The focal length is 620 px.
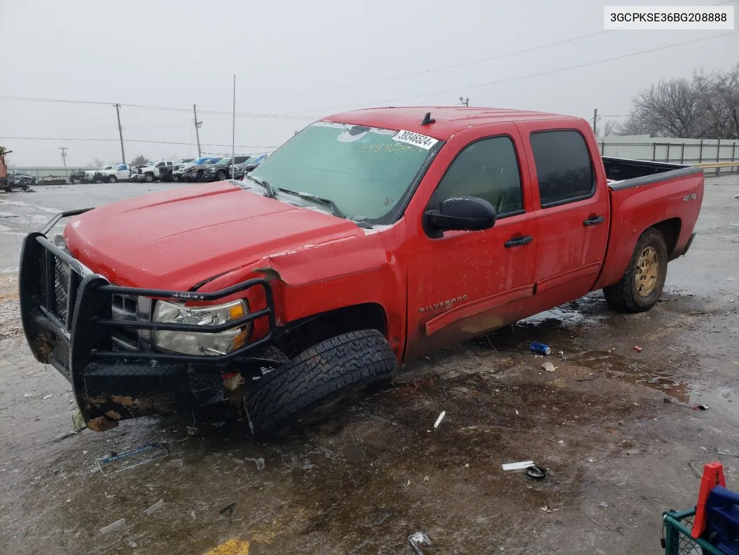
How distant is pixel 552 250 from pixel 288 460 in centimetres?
236

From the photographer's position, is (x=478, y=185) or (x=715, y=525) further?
(x=478, y=185)

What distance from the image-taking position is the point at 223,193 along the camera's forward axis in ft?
14.0

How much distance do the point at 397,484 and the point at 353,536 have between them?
44 centimetres

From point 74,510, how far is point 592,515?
7.90 ft

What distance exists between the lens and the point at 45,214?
1549cm

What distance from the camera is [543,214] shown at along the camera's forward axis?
4.25 m

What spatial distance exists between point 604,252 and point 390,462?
2.72 m

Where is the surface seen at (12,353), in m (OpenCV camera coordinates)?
(-2.85, 0.61, 4.93)

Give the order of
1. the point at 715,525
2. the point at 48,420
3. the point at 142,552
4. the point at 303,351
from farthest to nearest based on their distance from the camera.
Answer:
the point at 48,420
the point at 303,351
the point at 142,552
the point at 715,525

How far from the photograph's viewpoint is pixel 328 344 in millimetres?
3104

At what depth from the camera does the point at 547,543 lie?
264 cm

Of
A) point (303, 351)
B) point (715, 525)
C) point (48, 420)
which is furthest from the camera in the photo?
point (48, 420)

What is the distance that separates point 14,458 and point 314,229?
207 cm

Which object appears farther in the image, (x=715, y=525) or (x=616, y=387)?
(x=616, y=387)

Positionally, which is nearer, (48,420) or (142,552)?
(142,552)

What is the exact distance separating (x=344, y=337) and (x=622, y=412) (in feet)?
6.32

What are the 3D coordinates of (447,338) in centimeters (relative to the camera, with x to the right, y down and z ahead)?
(49, 39, 392)

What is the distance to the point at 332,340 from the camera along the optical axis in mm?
3137

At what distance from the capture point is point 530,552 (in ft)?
8.45

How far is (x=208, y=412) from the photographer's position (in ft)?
10.4

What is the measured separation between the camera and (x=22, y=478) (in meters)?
3.18

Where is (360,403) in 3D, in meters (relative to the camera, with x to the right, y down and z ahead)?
(-0.06, 0.81, 3.97)
